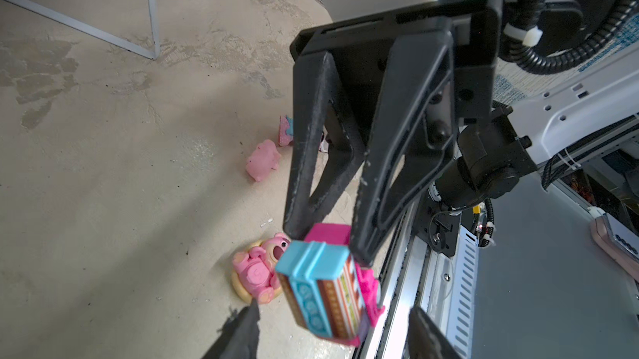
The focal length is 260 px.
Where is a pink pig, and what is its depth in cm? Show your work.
Position in the image: (265, 156)
Edges: (247, 171), (276, 150)
Apparent size = sqrt((276 - 247)**2 + (171 - 150)**2) = 36 px
Actual size ~ 4.0 cm
Depth = focal length * actual size / apparent size = 260 * 4.0 / 36 = 28.9 cm
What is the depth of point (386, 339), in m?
0.284
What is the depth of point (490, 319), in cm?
35.0
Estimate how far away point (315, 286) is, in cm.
8.4
